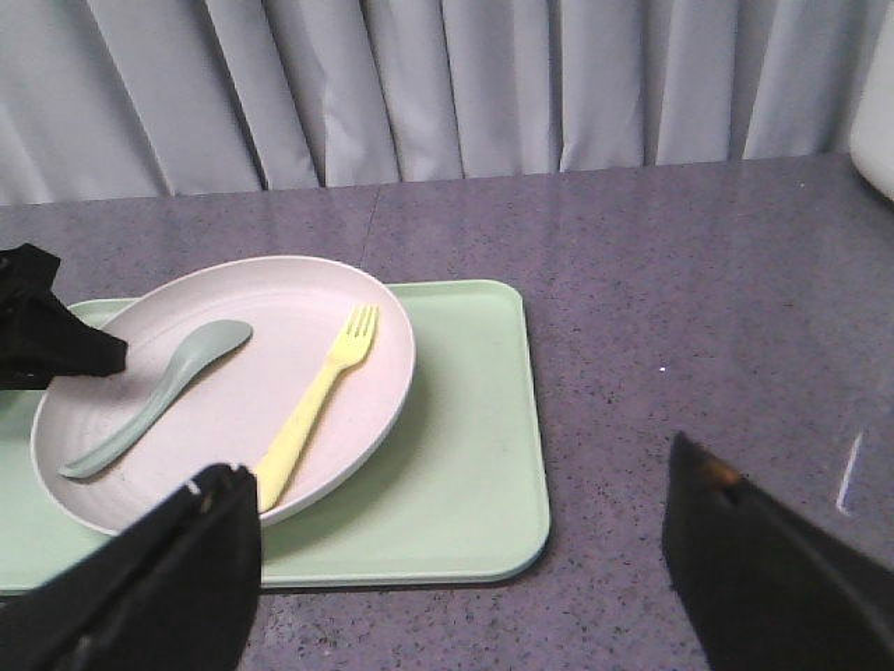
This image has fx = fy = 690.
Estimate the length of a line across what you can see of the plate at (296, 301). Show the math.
Real size ≈ 22.4 cm
Opposite edges: (41, 403), (409, 383)
Apparent size = sqrt((409 - 41)^2 + (403 - 383)^2) = 369 px
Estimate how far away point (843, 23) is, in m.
0.645
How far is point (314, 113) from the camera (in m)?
0.730
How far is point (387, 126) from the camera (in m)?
0.731
